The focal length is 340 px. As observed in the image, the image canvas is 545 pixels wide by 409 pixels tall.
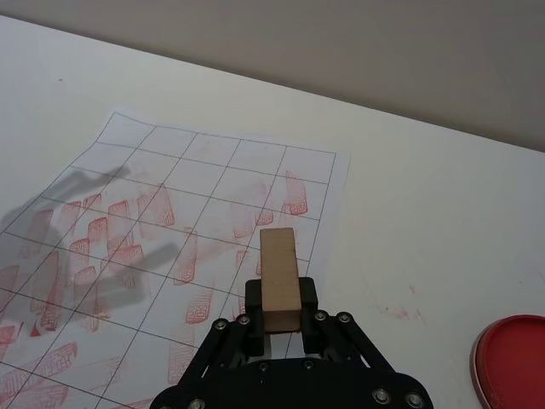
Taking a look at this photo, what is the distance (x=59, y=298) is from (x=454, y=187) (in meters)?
0.250

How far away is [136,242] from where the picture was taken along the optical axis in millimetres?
210

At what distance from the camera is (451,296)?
0.182m

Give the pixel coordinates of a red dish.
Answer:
[515,362]

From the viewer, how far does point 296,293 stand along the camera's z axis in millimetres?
161

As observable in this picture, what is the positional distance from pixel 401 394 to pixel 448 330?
0.094m

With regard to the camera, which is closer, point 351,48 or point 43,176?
point 43,176

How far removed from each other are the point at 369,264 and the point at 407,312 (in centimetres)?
3.2

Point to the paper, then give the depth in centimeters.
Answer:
(171, 214), 21.8 centimeters

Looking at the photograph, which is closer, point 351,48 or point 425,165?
point 425,165

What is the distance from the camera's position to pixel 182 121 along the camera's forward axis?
0.847 ft

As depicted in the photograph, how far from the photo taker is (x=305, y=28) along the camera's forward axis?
0.943 feet

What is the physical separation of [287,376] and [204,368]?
35 millimetres

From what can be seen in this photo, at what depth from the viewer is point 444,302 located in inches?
7.11

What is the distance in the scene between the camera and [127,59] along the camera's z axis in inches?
12.05

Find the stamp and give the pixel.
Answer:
(278, 276)

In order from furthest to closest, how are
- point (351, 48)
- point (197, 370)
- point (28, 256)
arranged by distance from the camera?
point (351, 48), point (28, 256), point (197, 370)

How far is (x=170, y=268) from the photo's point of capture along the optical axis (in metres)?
0.200

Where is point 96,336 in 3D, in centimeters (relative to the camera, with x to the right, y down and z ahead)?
(-9.6, 7.2, 18.3)

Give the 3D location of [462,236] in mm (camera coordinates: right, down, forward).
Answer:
(112, 19, 195)
